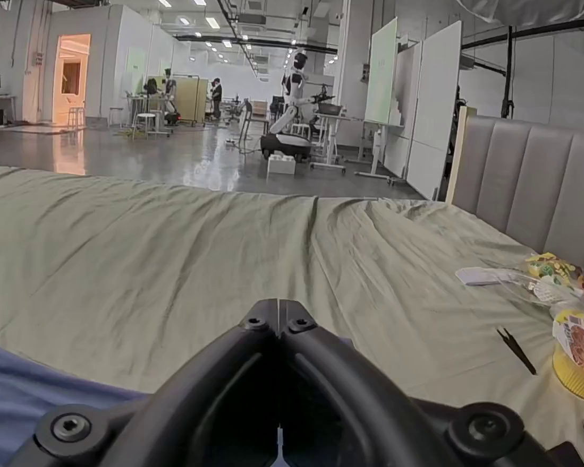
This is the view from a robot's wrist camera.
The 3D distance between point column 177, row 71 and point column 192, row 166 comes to 15 feet.
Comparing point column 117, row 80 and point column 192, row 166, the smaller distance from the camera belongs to point column 192, row 166.
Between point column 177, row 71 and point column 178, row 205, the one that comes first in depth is point column 178, row 205.
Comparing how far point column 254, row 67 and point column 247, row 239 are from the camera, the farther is point column 254, row 67.
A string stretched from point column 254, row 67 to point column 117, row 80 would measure 11 feet.
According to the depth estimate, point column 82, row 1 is 14 feet from the camera.
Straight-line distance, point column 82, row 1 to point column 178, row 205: 25 feet.
